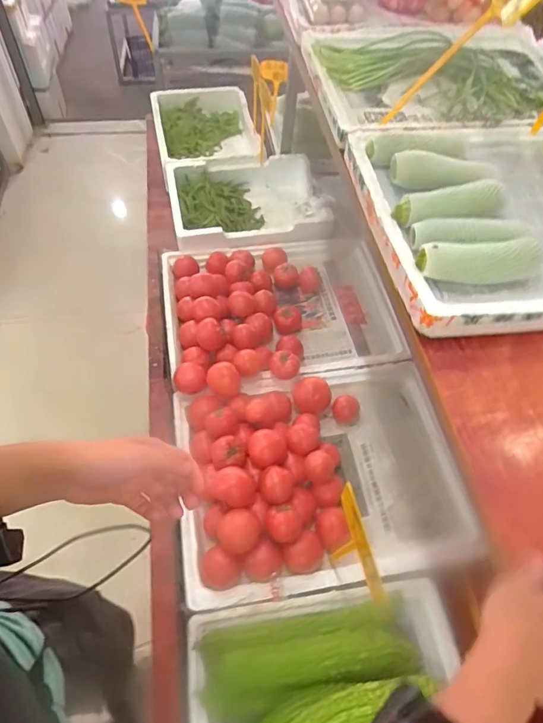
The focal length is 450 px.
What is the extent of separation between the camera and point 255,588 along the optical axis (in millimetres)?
810

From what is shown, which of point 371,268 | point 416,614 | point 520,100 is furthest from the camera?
point 371,268

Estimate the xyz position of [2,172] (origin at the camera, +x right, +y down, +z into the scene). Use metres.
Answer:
(-1.380, -0.969, 2.322)

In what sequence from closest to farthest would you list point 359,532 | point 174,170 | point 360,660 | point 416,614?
point 359,532, point 360,660, point 416,614, point 174,170

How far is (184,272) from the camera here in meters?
1.186

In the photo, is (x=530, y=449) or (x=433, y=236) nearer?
(x=530, y=449)

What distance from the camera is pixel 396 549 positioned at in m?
0.879

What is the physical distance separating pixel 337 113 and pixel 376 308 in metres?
0.491

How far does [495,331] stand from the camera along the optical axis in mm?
632

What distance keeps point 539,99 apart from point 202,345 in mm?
934

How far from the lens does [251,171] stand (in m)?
1.484

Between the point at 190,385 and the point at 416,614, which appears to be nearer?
the point at 416,614

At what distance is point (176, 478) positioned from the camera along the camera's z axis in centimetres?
47.6

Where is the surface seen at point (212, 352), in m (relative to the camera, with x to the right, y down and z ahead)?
(-0.139, -0.020, 1.065)

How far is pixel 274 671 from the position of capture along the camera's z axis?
2.228ft

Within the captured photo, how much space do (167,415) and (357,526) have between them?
21.79 inches

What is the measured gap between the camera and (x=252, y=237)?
1281mm

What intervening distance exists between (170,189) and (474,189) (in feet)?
3.210

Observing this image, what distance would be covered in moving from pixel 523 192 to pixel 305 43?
0.702 m

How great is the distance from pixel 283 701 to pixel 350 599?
0.201 metres

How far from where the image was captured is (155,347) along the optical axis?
112.6cm

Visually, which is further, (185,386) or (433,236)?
(185,386)

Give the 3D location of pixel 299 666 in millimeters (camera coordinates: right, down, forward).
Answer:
(41, 455, 677)
